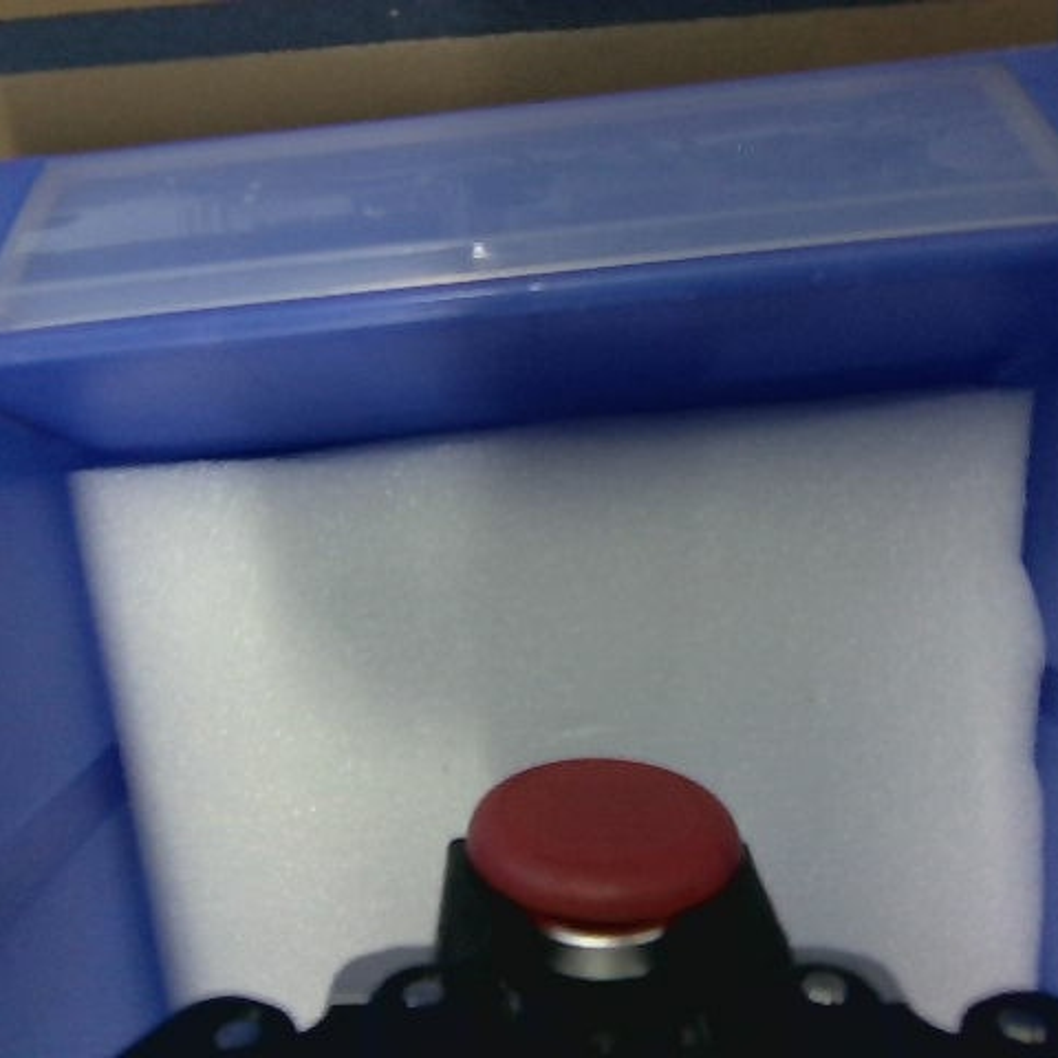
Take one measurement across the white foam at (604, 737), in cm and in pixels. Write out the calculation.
True size ≈ 17.0 cm
Endpoints: (128, 779), (1034, 700)
Size in pixels = √((1034 − 128)² + (779 − 700)²) = 909 px
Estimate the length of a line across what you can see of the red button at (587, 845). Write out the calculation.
True size ≈ 3.8 cm
Endpoints: (466, 845), (741, 845)
Size in pixels = 741 − 466 = 275 px
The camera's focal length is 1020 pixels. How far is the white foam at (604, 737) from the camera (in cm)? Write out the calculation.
Depth = focal length × true size / size in pixels = 1020 × 17.0 / 909 = 19.1 cm
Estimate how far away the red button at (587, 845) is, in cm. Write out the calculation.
Depth = focal length × true size / size in pixels = 1020 × 3.8 / 275 = 14.1 cm
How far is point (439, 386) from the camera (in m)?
0.166
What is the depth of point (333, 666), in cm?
18.9
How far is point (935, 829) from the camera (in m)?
0.195
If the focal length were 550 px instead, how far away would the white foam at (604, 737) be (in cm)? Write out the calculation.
Depth = focal length × true size / size in pixels = 550 × 17.0 / 909 = 10.3 cm
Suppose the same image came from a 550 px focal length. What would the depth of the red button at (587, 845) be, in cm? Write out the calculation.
Depth = focal length × true size / size in pixels = 550 × 3.8 / 275 = 7.6 cm
